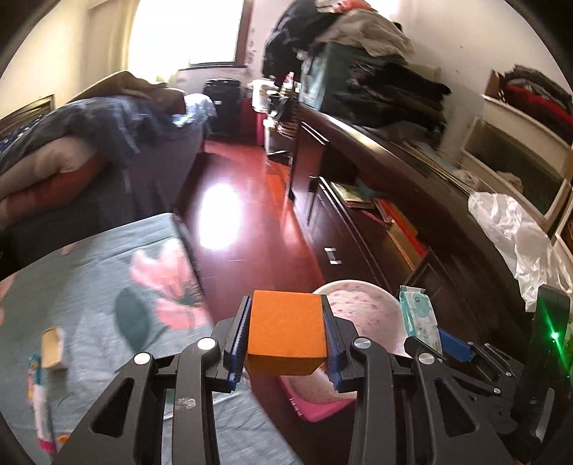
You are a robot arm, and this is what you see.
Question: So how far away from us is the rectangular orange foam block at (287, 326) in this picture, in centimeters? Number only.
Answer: 9.1

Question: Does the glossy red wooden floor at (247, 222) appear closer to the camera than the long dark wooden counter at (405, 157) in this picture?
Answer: Nope.

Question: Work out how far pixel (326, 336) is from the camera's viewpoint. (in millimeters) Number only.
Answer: 85

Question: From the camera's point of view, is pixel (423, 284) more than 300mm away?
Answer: Yep.

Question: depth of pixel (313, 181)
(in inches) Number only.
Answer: 36.9

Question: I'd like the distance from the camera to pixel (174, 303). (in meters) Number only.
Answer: 0.234

